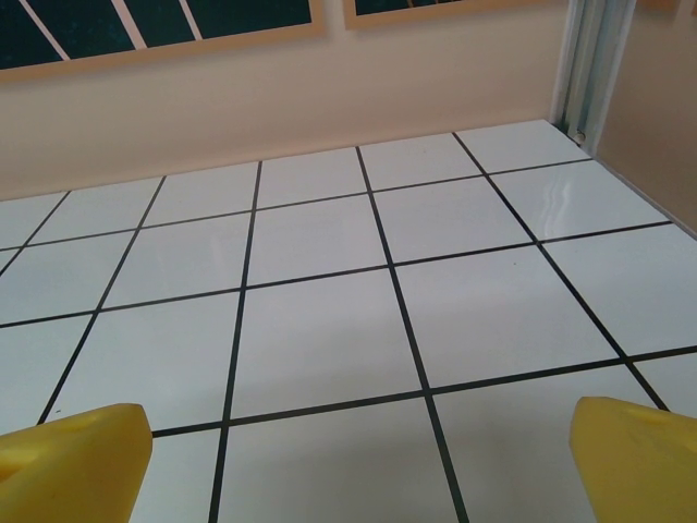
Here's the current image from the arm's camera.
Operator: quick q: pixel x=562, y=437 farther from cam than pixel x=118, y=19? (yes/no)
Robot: no
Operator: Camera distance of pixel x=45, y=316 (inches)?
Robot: 11.4
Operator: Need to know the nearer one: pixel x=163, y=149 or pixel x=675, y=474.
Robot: pixel x=675, y=474
